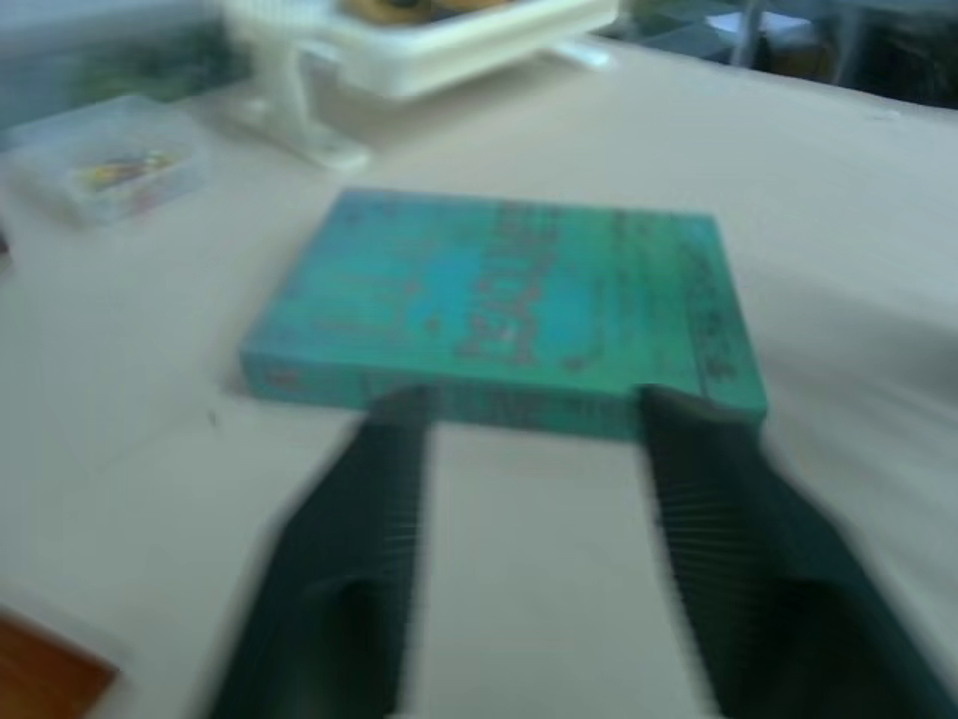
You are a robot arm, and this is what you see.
Query: The teal book length, in millimetres? No need to be exact.
Result: About 246 millimetres
Query: What distance is the teal book from the camera at, in millimetres? No need to be exact.
Result: About 307 millimetres
